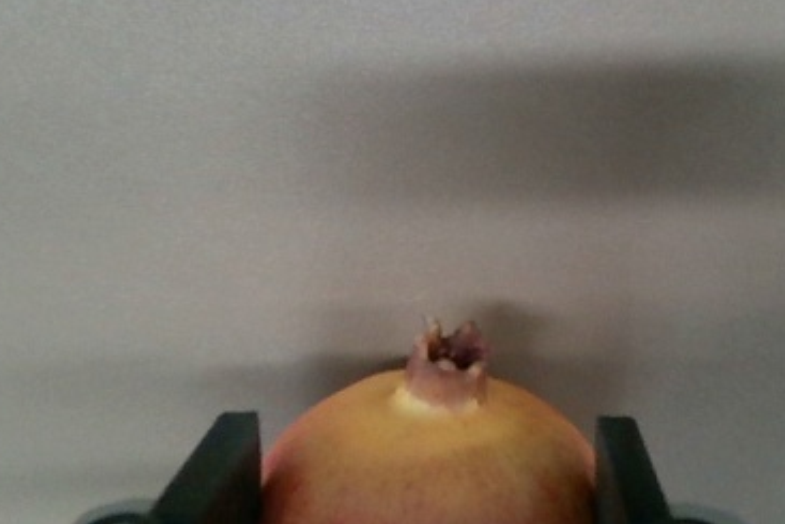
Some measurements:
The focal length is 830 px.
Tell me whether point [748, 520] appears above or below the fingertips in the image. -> below
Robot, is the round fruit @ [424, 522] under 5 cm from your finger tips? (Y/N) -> Y
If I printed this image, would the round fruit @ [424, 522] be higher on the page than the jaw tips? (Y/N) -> N
